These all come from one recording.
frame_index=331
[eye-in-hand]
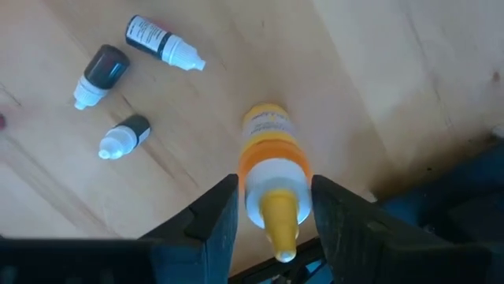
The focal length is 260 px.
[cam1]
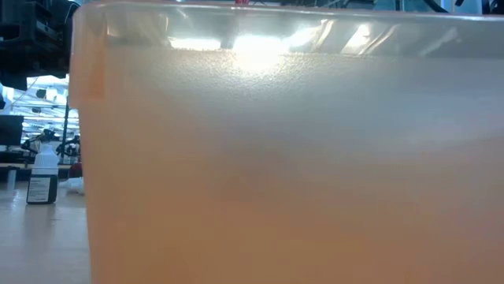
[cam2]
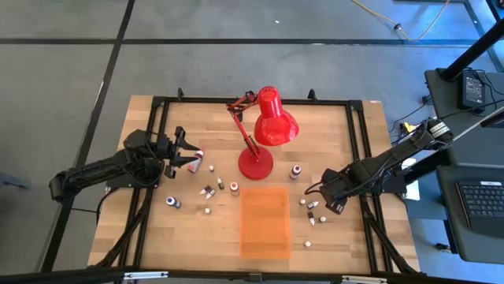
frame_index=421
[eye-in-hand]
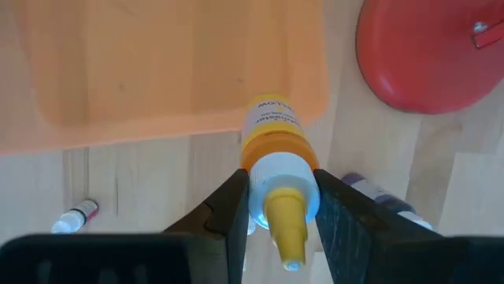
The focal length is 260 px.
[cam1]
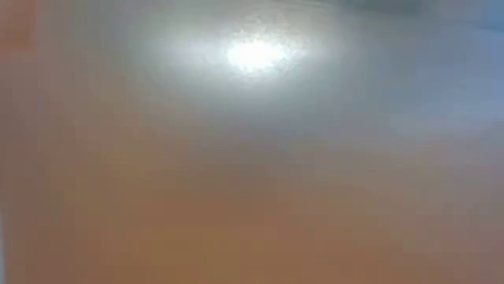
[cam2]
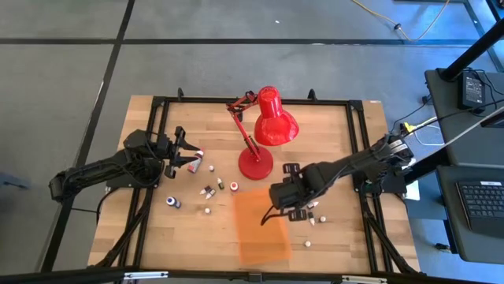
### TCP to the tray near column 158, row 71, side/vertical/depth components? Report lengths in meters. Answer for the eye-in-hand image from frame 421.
Head 0.097 m to the left, 0.034 m up and 0.144 m forward.

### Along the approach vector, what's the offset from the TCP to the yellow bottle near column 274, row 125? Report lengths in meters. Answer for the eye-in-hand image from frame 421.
0.023 m from the fingertips.

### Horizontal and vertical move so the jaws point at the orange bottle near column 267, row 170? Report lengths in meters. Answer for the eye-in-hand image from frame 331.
0.004 m to the left and 0.009 m up, roughly.

